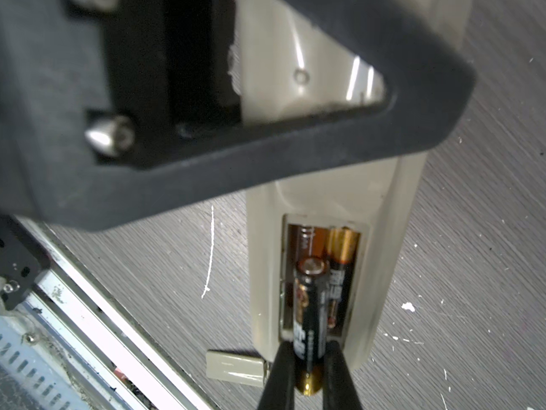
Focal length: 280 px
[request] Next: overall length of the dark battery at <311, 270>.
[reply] 44 mm
